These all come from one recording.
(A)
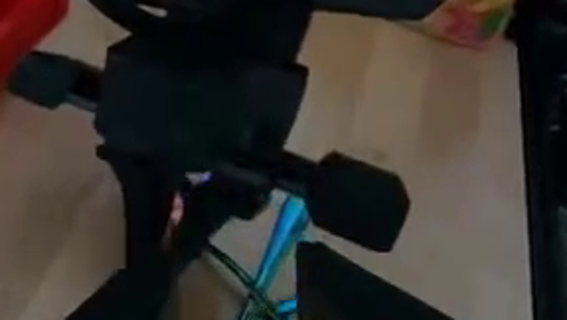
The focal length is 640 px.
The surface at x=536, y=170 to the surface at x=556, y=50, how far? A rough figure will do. 9 inches.
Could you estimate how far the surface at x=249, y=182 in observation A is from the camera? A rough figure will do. 11 inches.
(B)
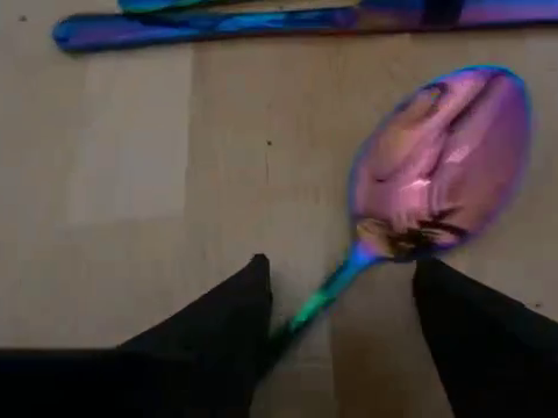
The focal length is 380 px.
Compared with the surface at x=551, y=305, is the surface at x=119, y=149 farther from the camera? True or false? True.
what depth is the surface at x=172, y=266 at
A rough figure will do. 4 inches.
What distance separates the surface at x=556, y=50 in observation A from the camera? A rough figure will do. 26 inches.
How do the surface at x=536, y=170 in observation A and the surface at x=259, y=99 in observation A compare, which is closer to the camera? The surface at x=259, y=99 in observation A.
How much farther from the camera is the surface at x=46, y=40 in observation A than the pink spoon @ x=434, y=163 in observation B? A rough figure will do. 13 inches.
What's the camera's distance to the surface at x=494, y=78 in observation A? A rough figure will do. 22 inches.
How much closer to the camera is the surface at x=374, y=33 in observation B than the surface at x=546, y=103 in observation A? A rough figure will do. 16 inches.
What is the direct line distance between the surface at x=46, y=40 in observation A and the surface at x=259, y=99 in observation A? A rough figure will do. 10 inches.
